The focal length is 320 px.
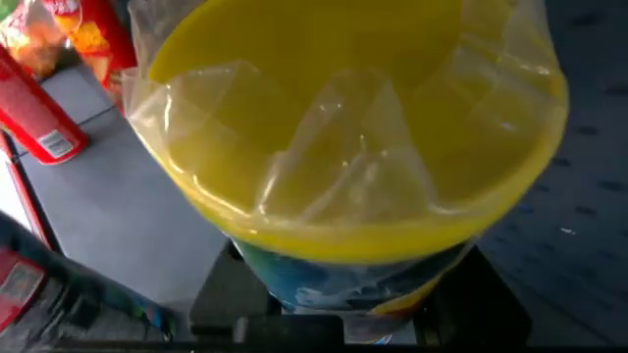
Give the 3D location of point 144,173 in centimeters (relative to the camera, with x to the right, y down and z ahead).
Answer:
(-20.9, -0.5, 40.1)

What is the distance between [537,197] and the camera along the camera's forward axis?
0.215 m

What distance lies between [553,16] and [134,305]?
0.296 metres

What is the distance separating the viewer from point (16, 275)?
14.7cm

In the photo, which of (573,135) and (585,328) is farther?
(585,328)

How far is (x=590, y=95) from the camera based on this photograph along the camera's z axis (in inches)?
6.26

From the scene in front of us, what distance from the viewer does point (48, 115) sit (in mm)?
394

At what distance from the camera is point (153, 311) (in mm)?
247

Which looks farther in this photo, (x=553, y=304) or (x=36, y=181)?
(x=36, y=181)

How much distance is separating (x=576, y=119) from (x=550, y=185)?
50 millimetres

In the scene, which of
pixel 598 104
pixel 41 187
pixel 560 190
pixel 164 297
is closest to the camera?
pixel 598 104

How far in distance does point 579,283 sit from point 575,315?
0.038 metres

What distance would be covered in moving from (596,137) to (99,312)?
0.290 m

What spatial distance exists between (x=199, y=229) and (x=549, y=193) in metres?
0.305

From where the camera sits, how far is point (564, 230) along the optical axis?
0.704 ft

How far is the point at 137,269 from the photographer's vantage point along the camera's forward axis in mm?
316

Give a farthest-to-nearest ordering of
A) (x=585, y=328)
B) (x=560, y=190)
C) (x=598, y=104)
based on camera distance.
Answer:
(x=585, y=328)
(x=560, y=190)
(x=598, y=104)

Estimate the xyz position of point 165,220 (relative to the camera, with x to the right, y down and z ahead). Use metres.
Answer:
(-0.161, 0.047, 0.353)

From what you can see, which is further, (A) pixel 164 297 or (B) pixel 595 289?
(A) pixel 164 297

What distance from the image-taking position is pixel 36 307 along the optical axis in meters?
0.154

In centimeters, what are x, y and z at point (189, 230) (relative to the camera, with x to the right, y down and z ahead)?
(-12.9, 5.7, 34.0)

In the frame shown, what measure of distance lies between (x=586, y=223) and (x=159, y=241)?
0.357m

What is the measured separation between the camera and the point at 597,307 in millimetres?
231
